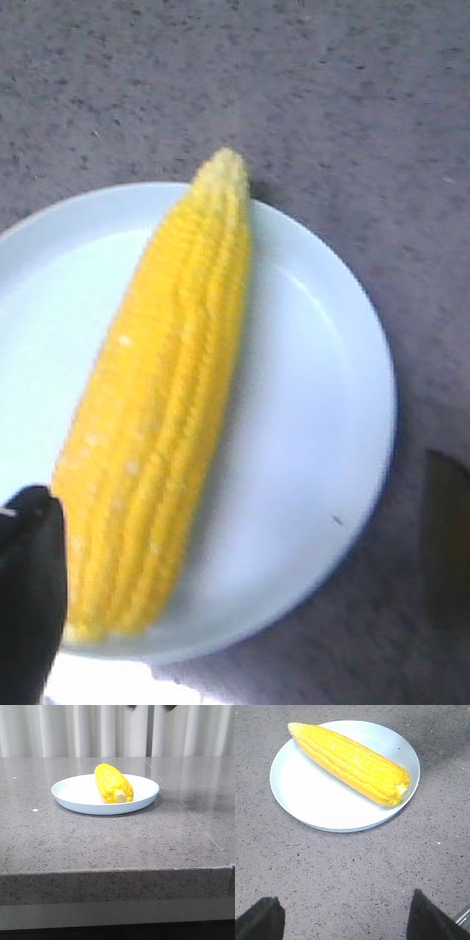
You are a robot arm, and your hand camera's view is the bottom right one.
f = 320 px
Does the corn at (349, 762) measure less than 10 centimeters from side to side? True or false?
True.
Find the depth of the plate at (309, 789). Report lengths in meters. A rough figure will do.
The camera is 0.40 meters from the plate at (309, 789).
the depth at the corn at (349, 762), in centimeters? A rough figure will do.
Depth: 36 centimeters.
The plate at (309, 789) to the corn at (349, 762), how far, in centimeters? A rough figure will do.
Roughly 7 centimeters in a straight line.
